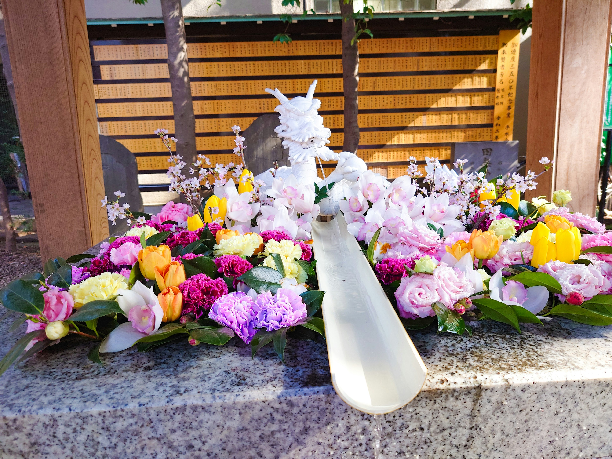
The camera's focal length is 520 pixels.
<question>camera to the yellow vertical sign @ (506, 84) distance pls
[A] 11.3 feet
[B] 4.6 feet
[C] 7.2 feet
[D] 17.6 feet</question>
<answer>A</answer>
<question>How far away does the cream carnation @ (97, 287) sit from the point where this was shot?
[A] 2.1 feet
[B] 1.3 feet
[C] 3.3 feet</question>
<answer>A</answer>
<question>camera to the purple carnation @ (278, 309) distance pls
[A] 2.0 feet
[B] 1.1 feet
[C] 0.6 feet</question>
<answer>A</answer>
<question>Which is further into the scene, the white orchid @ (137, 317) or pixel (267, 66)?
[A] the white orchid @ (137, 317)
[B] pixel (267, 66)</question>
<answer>B</answer>
